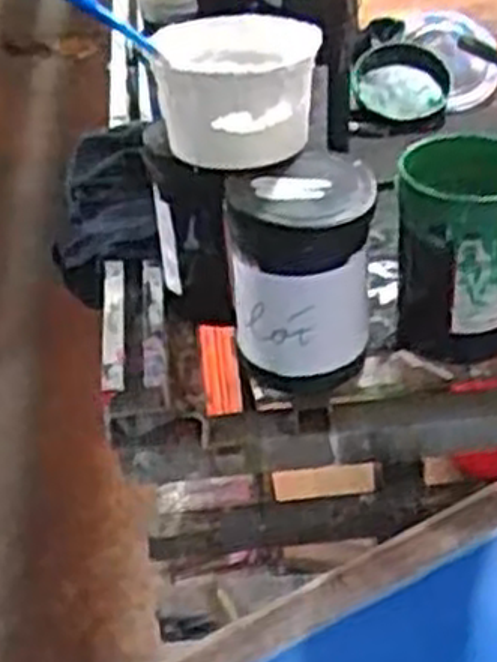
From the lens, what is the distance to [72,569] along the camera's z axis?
6.220ft

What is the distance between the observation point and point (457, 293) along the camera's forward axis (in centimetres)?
84.2

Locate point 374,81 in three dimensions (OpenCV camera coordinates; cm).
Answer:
(14.6, -28.7, 126.8)

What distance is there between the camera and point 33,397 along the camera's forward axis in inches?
89.73

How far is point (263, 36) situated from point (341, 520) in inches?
15.98

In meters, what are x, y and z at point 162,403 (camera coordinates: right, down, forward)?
(-0.067, 0.057, 0.856)

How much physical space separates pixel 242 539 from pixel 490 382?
0.250 metres

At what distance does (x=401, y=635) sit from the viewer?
796 millimetres

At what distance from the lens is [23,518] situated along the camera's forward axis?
2019mm

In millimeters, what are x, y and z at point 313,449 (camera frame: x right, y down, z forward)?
(54, 99, 902)

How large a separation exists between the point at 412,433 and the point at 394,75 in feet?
1.720

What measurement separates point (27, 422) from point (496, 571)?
5.044 feet

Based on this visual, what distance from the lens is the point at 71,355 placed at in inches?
92.05

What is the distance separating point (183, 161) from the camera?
83.6 cm

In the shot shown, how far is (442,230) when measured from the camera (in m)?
0.805

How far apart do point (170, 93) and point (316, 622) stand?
412 mm

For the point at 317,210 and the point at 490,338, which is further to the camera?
the point at 490,338

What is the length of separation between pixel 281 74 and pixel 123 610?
4.119 ft

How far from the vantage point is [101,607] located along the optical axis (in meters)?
1.854

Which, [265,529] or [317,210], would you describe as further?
[265,529]

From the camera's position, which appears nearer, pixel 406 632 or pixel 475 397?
pixel 406 632
